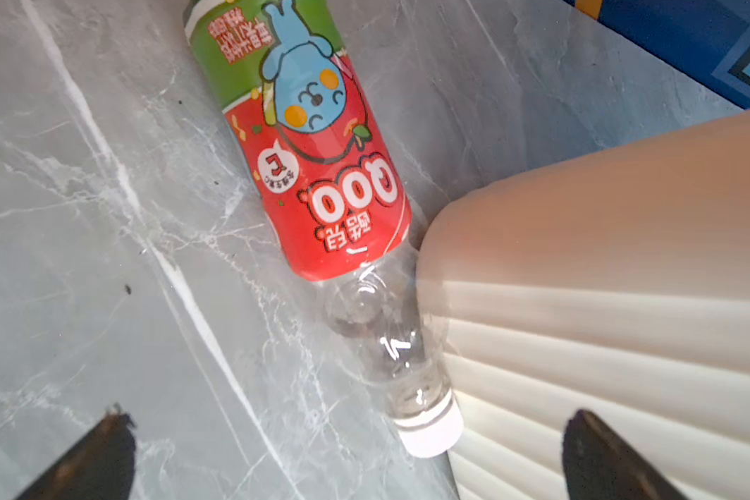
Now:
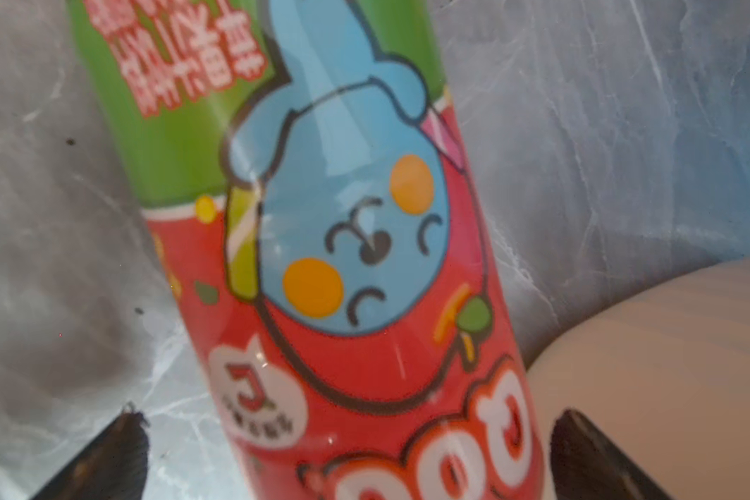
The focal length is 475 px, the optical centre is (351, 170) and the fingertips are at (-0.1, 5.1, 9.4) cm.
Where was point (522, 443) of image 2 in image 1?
[390, 187]
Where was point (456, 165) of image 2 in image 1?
[348, 76]
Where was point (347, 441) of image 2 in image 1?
[315, 176]
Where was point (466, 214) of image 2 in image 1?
[354, 93]
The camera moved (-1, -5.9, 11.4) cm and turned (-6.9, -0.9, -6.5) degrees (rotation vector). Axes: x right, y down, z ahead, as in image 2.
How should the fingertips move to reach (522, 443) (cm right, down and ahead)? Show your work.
In image 1: (390, 187)
Lens distortion: small
With the camera's turn undone = (390, 187) rotated by (6.9, 0.9, 6.5) degrees = (399, 135)
Parallax in y = 135 - 443 = -308 px
Pixels from centre = 135 - 170 = -35 px
Depth = (focal length * move down - pixels from centre * move ahead) / parallax = (475 * (-5.9) - (-35) * 11.4) / (-308) = (-2802.5 - (-399)) / (-308) = -2403.5 / (-308) = 7.8 cm
Right of the camera: about 2.8 cm
Down from the camera: about 4.2 cm
From the fingertips = (right, down, depth) - fingertips = (2.8, 4.2, 7.8) - (-0.1, 5.1, 9.4) = (2.9, -0.9, -1.6) cm
Between the fingers? maybe
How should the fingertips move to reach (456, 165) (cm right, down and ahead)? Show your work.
In image 1: (348, 76)
Lens distortion: small, but non-square pixels can throw off triangulation
Depth by eye: about 7.9 cm
Right of the camera = (x - centre x) * depth / focal length = (456 - 351) * 7.9 / 475 = 1.7 cm
Down from the camera = (y - centre y) * depth / focal length = (165 - 170) * 7.9 / 475 = -0.1 cm
From the fingertips = (right, down, depth) - fingertips = (1.7, -0.1, 7.9) - (-0.1, 5.1, 9.4) = (1.8, -5.2, -1.5) cm
Between the fingers? no
